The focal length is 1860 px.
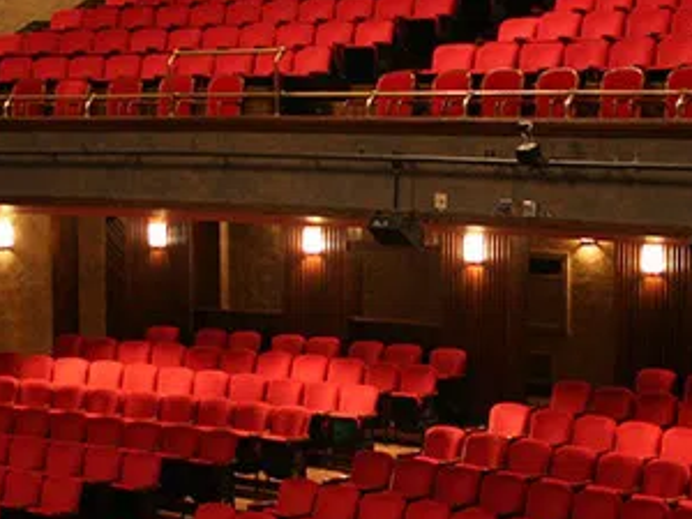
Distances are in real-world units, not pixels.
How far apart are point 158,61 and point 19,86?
3.67 feet

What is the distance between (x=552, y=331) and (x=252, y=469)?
345 centimetres

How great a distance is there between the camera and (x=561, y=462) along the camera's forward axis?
35.5 ft

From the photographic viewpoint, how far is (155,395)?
13625 millimetres

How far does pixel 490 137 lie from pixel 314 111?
2633 millimetres

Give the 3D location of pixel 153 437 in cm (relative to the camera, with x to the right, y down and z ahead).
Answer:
(-125, 116, 1211)

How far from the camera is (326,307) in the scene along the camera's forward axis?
15.9m

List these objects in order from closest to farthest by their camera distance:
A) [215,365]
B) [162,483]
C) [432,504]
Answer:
[432,504], [162,483], [215,365]

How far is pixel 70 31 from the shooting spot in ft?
51.5

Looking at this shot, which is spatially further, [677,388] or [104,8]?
[104,8]

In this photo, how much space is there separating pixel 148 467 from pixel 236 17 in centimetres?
477

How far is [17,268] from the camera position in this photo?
15893 millimetres

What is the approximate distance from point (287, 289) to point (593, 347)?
9.80 ft

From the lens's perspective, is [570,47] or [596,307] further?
[596,307]

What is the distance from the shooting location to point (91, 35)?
15.4m

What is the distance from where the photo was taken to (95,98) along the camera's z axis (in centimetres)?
1285

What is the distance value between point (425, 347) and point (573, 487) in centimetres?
535

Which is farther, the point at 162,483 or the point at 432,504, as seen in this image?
the point at 162,483

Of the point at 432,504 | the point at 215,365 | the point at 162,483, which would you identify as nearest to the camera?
the point at 432,504

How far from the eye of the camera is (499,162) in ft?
35.3

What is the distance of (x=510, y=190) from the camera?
35.6 ft

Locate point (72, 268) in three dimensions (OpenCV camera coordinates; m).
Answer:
(-2.41, 0.09, 16.58)

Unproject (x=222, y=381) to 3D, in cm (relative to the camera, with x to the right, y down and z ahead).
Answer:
(-91, 91, 1381)
